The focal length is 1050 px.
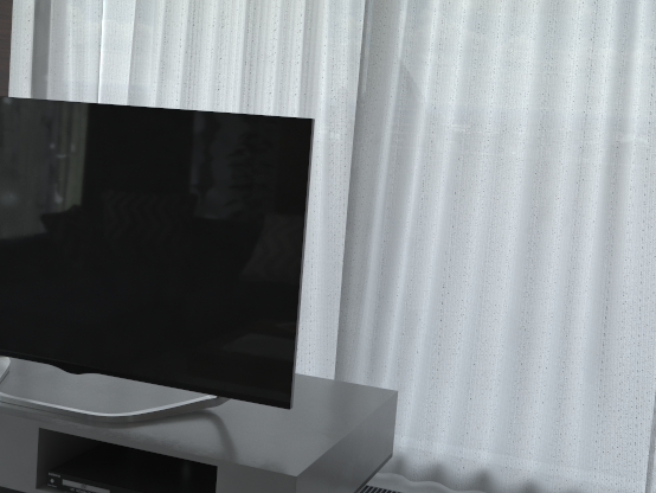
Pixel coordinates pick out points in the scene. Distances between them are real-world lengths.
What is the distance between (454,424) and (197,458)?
1.59m

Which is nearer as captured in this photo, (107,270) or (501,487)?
(107,270)

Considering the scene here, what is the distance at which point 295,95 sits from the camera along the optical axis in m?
3.93

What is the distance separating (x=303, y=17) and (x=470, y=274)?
1.13 meters

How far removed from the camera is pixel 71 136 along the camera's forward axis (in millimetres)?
2669

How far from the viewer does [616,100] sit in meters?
3.47

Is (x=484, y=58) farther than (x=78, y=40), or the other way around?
(x=78, y=40)

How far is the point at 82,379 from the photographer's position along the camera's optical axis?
2.95m

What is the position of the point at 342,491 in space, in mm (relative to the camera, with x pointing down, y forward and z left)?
(624, 2699, -36)

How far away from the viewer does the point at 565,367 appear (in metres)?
3.63

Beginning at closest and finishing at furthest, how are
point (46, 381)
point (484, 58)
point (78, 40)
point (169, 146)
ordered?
point (169, 146) → point (46, 381) → point (484, 58) → point (78, 40)

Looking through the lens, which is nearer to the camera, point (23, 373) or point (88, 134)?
point (88, 134)

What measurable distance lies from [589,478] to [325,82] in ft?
5.48

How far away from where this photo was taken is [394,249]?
12.5 feet

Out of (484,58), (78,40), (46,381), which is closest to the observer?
(46,381)

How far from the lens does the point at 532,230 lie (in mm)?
3599

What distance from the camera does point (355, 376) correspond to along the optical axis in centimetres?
390

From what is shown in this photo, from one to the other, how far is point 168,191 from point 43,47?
1943 millimetres

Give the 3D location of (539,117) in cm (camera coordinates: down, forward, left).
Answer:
(-43, 356, -70)

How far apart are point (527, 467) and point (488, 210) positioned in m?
0.91

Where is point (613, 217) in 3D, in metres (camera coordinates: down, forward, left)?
(-0.10, 3.51, -0.93)

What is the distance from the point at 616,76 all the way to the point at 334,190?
3.45 ft

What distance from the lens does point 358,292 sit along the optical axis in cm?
388
